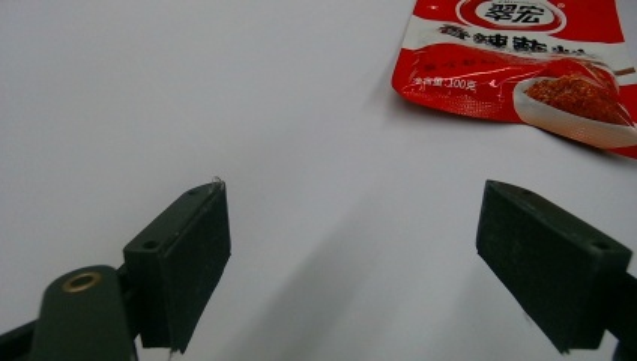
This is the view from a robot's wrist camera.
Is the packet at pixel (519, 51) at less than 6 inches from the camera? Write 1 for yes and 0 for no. 0
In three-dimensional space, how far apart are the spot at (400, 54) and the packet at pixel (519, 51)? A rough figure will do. 3 inches
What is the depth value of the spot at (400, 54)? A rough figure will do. 9 inches
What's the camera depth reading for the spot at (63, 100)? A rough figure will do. 9 inches
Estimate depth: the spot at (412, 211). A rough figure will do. 7 inches
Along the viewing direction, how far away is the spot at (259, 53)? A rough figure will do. 10 inches
